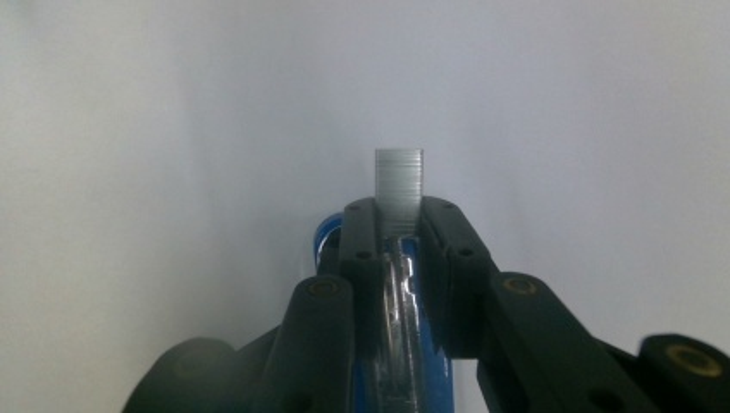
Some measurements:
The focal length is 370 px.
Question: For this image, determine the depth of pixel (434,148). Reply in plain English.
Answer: The photo places pixel (434,148) at a depth of 6.8 in.

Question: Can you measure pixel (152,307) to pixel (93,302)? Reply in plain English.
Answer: Between pixel (152,307) and pixel (93,302), the distance is 1.1 in.

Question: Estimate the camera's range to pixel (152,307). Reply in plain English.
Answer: Looking through the camera, pixel (152,307) is about 6.9 in away.

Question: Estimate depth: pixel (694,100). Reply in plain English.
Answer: Pixel (694,100) lies at roughly 6.7 in from the camera.

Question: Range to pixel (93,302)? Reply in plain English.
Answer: Pixel (93,302) sits 6.9 in from the camera.

